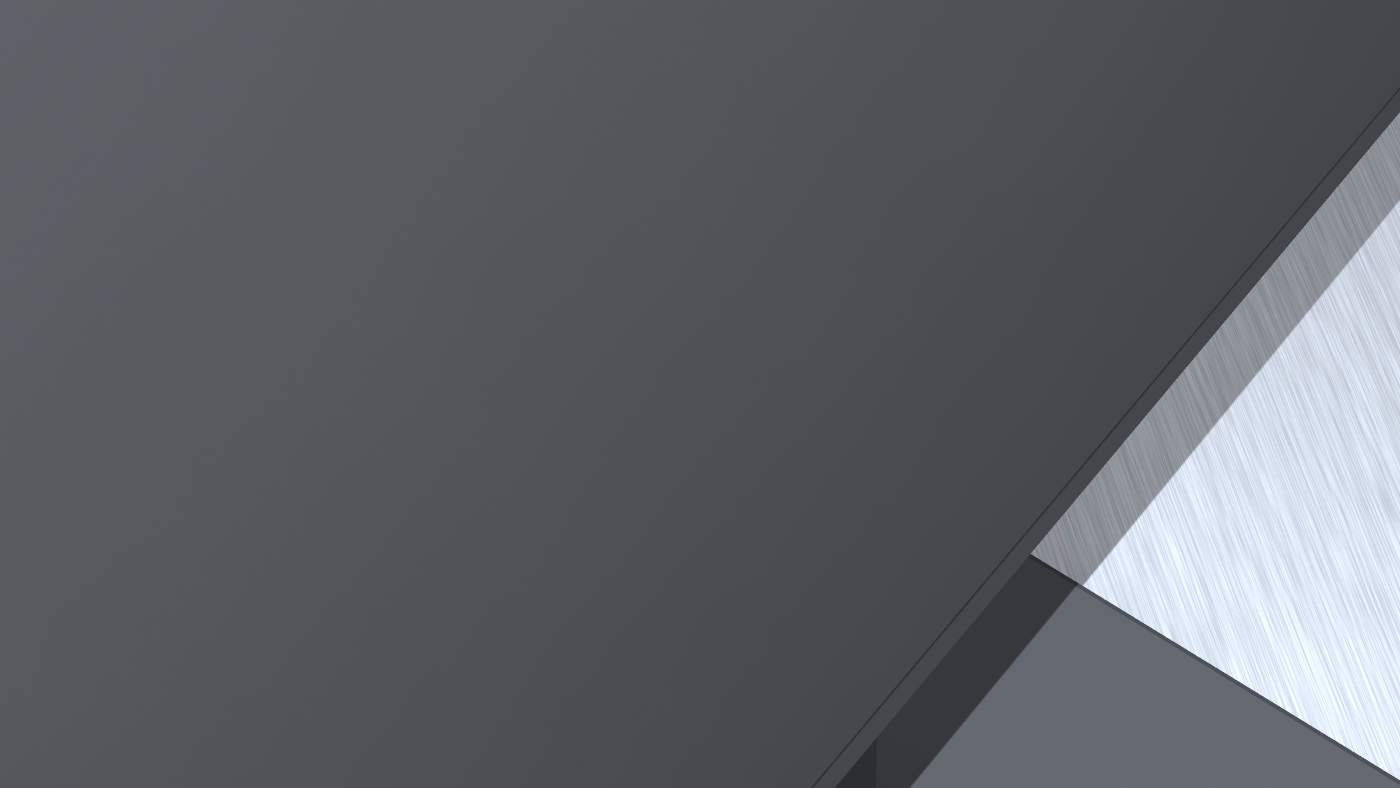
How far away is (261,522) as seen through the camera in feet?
1.13

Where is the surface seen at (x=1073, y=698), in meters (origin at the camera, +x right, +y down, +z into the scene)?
(0.072, 0.058, 0.671)

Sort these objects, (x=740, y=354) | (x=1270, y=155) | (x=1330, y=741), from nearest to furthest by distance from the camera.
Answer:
(x=740, y=354) < (x=1270, y=155) < (x=1330, y=741)

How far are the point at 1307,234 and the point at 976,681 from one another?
0.453 ft

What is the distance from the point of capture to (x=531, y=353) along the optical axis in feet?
1.24

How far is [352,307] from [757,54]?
69 millimetres

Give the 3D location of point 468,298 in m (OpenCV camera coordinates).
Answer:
(-0.024, -0.010, 0.358)

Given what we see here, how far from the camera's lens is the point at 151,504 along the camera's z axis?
326 mm

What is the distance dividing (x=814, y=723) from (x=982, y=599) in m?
0.05

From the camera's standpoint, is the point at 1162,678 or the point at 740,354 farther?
the point at 1162,678

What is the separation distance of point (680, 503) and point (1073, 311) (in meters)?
0.11

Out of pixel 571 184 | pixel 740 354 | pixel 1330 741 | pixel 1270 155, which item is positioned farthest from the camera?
pixel 1330 741

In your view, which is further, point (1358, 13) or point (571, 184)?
point (1358, 13)

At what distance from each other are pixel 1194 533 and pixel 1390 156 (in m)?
0.11

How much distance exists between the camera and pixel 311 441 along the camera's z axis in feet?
1.13

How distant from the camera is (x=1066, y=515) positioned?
0.71 m

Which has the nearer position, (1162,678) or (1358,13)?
(1358,13)

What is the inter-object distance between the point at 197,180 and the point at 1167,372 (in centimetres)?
31.2

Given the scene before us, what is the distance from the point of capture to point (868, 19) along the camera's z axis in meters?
0.41

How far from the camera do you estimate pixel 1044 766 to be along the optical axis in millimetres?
663

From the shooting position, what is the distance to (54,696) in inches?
12.96

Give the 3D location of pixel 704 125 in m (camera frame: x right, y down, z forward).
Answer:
(0.000, -0.030, 0.384)

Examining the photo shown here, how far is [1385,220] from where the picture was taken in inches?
29.43
